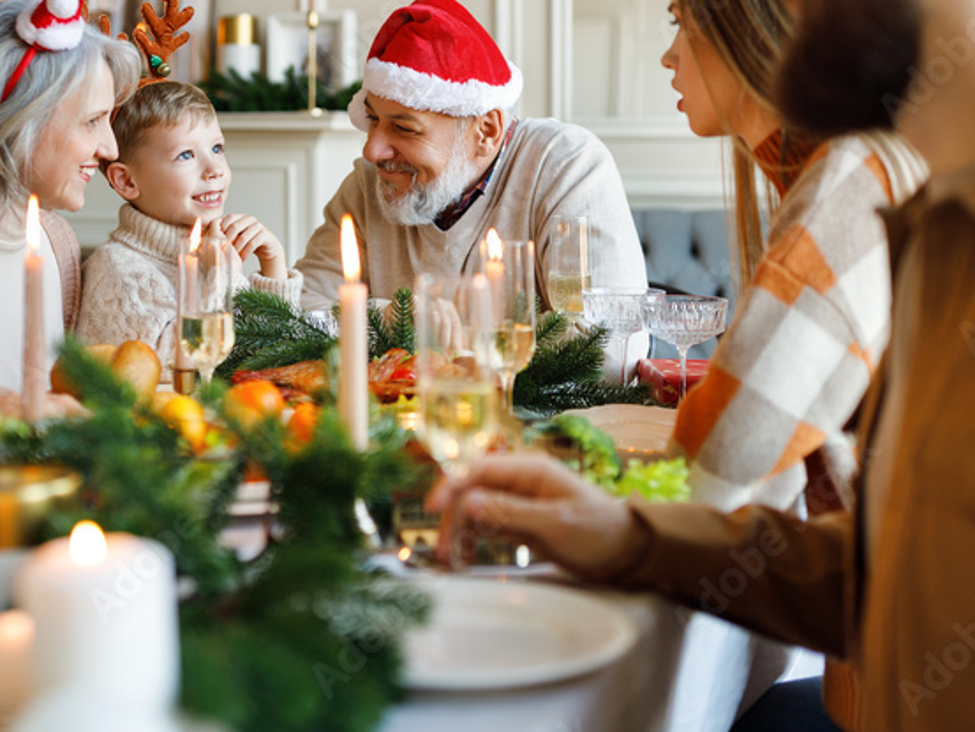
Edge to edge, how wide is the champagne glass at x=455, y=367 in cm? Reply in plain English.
8 centimetres
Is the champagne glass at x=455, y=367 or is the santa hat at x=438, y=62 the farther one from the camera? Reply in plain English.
The santa hat is further away.
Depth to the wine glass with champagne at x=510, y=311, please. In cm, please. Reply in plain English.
That's 212 centimetres.
